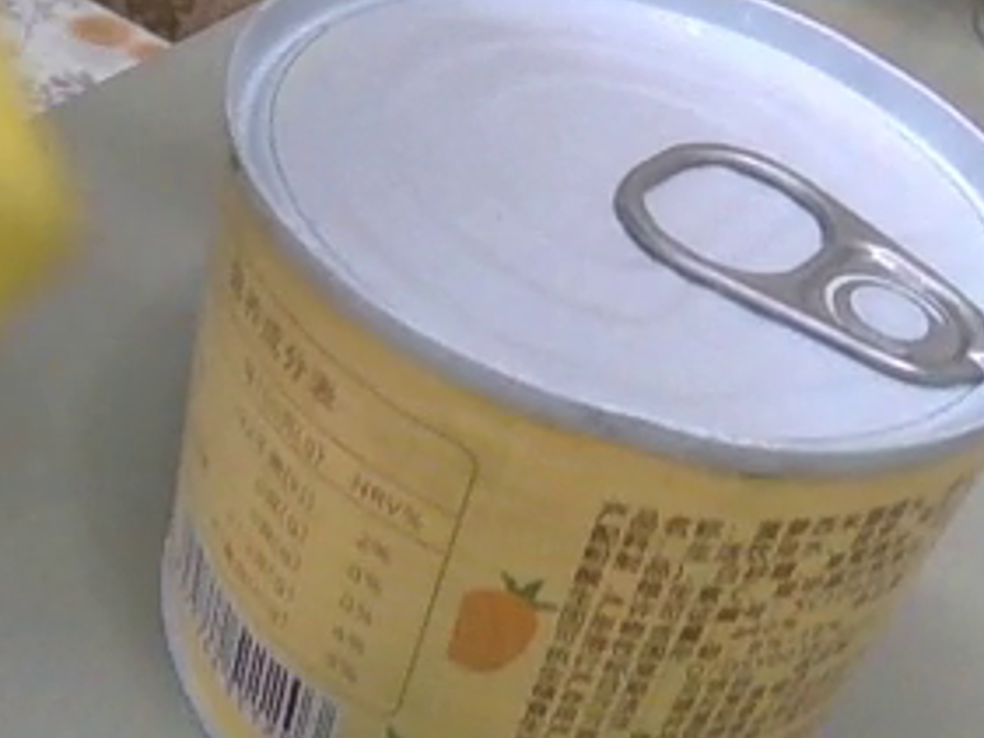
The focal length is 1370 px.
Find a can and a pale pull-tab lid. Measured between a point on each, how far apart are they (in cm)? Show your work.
Can: pixel (632, 320), depth ≈ 10.0 cm
Pale pull-tab lid: pixel (856, 260), depth ≈ 11.3 cm
Difference in the image plane ≈ 2.1 cm
Depth difference = 11.3 - 10.0 = 1.3 cm
Total distance = √(difference in the image plane² + depth difference²) = √(2.1² + 1.3²) = 2.5 cm
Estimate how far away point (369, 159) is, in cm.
10.8
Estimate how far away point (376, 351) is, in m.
0.094
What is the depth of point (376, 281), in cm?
9.5
